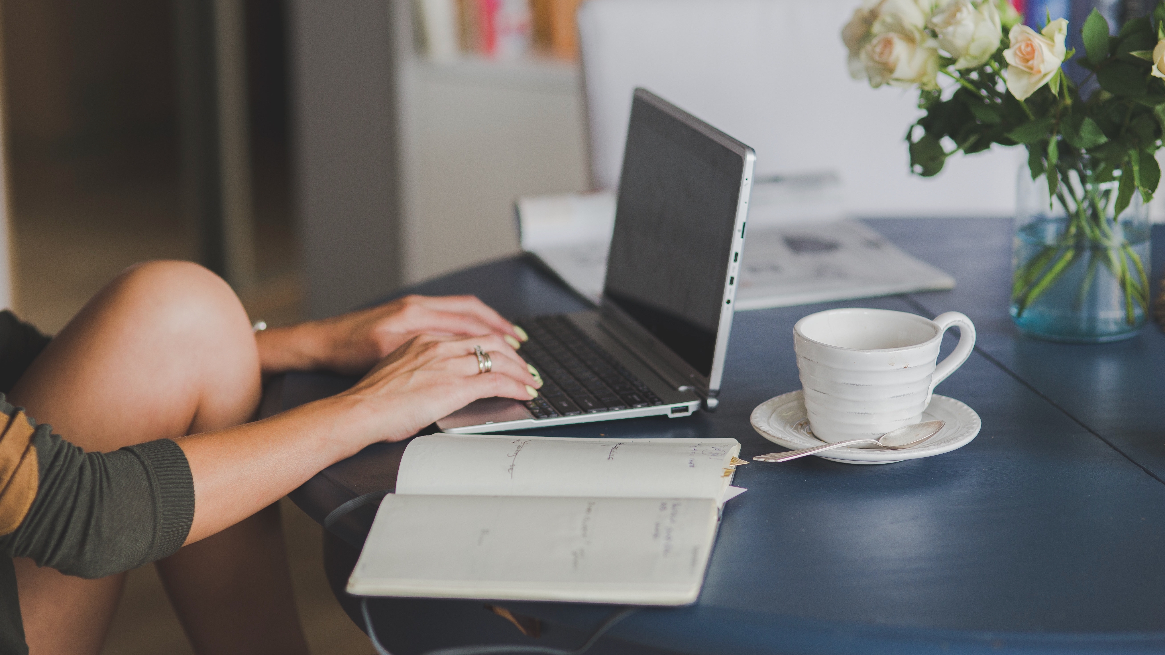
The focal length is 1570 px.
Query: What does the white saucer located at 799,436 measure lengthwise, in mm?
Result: It's about 141 millimeters long.
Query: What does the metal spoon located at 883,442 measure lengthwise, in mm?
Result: It's about 117 millimeters long.
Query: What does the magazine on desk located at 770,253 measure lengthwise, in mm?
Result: It's about 395 millimeters long.
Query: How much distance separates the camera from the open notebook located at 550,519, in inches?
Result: Close to 33.9 inches.
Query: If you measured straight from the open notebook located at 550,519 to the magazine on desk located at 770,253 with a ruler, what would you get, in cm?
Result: Roughly 60.0 centimeters in a straight line.
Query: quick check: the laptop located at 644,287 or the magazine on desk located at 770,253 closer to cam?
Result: That's the laptop.
